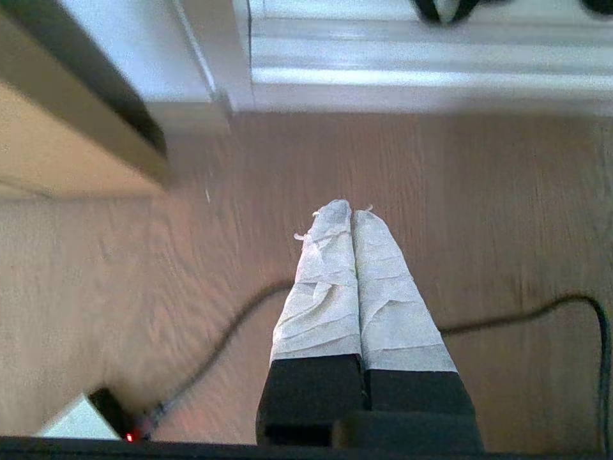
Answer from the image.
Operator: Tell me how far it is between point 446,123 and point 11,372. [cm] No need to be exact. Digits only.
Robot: 71
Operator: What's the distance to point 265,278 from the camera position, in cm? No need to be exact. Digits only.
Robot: 59
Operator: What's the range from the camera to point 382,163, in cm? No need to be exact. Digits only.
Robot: 61
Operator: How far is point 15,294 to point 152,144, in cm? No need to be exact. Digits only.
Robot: 28
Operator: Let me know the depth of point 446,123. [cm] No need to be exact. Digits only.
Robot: 62
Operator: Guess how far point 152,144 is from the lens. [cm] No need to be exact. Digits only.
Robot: 60
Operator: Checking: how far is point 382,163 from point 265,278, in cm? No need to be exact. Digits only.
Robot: 24
